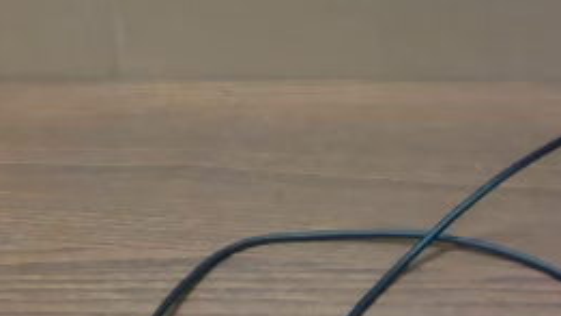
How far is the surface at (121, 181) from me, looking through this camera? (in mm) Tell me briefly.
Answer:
Estimated at 484 millimeters.
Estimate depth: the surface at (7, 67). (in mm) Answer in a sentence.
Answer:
It's roughly 635 millimeters from the lens.
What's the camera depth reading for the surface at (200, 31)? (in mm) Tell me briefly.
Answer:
Around 616 millimeters.
